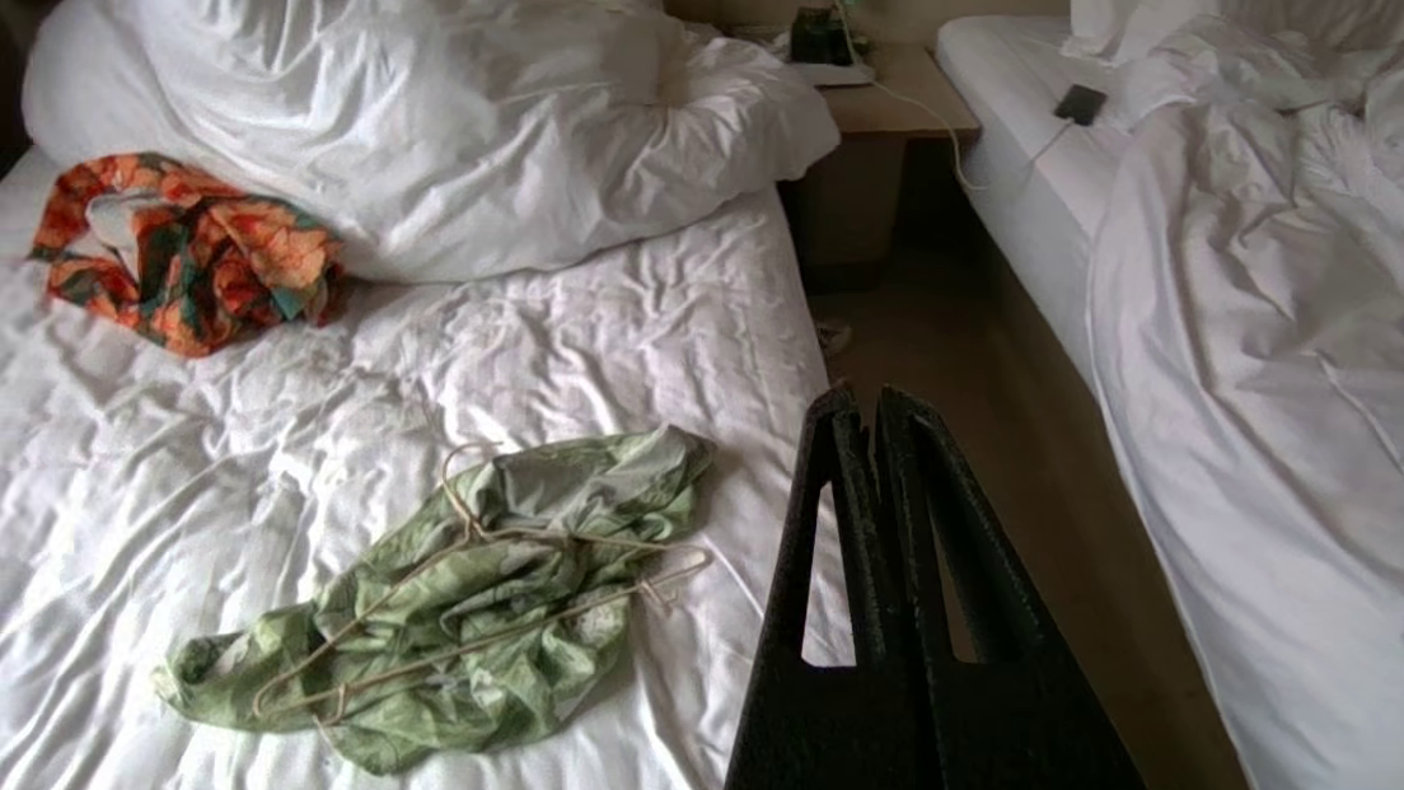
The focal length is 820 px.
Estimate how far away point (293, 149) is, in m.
1.046
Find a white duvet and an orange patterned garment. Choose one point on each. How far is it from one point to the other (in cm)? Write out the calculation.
White duvet: at (438, 110), depth ≈ 103.7 cm
Orange patterned garment: at (185, 251), depth ≈ 98.5 cm
Gap in the image plane ≈ 34.4 cm
Depth gap = 103.7 - 98.5 = 5.2 cm
Straight-line distance = √(gap in the image plane² + depth gap²) = √(34.4² + 5.2²) = 34.8 cm
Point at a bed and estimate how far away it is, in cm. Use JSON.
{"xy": [705, 326], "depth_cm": 109.9}
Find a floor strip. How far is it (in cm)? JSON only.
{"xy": [1048, 491], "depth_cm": 178.2}
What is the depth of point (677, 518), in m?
0.856
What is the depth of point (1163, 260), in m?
1.202
